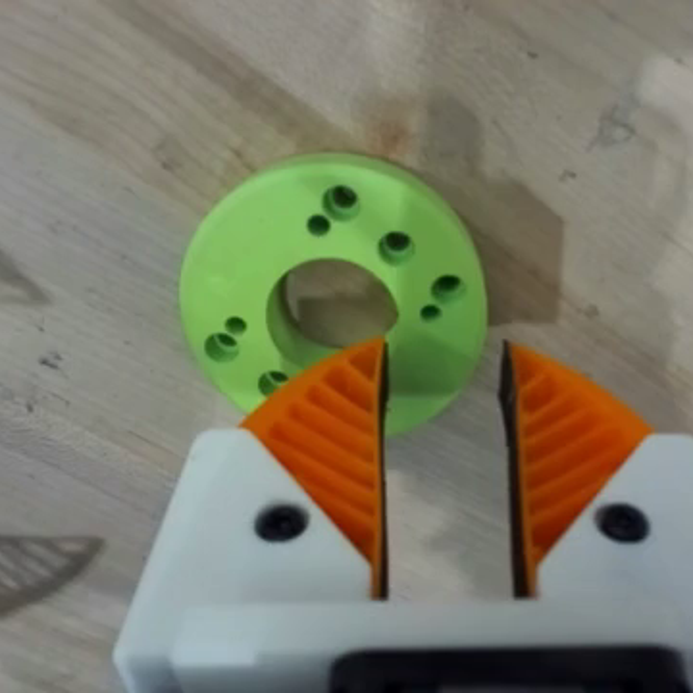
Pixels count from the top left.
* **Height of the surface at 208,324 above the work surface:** 19 mm.
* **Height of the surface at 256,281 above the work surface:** 19 mm.
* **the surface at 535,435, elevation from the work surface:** 105 mm.
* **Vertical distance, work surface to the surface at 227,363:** 19 mm.
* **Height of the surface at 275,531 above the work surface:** 127 mm.
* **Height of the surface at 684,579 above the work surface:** 137 mm.
